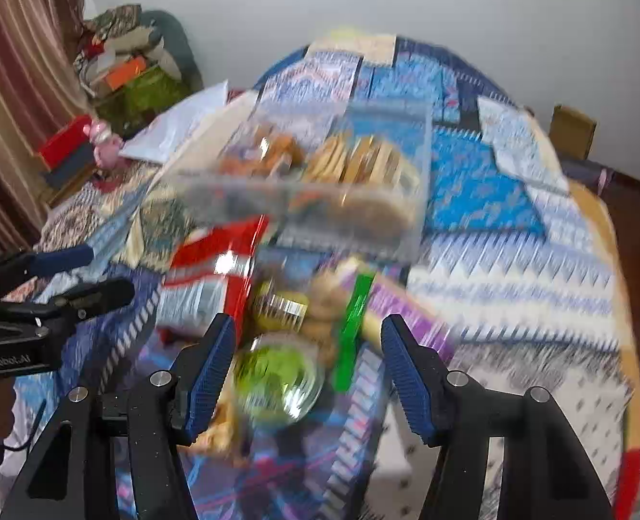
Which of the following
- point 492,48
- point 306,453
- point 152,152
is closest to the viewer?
point 306,453

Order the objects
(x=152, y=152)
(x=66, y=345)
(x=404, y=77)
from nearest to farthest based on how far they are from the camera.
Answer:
(x=66, y=345) → (x=404, y=77) → (x=152, y=152)

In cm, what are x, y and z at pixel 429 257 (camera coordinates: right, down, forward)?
(9.7, -0.1, 25.3)

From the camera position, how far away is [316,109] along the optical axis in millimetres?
477

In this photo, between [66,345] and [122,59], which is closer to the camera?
[66,345]

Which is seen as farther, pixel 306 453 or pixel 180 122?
pixel 180 122

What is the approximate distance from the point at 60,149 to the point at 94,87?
0.622m

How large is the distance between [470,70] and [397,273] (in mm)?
594

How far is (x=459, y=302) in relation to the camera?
21.8 centimetres

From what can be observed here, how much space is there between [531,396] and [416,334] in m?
0.121

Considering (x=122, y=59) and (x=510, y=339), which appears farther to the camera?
(x=122, y=59)

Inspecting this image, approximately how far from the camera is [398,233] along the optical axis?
0.754ft

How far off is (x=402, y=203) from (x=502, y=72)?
4.566ft

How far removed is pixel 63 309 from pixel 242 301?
0.344 feet

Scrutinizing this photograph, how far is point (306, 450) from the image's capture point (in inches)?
6.28

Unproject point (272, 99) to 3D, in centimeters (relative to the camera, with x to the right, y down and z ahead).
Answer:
(-8.7, -29.9, 49.5)

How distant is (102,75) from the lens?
1010 mm

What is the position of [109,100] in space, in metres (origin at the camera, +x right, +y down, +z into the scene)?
(-1.141, -0.861, 1.147)

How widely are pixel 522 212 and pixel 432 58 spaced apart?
447 mm

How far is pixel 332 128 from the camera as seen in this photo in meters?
0.399

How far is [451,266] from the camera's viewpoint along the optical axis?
0.243m

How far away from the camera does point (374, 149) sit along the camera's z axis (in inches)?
10.09

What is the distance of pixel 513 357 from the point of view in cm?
17.2
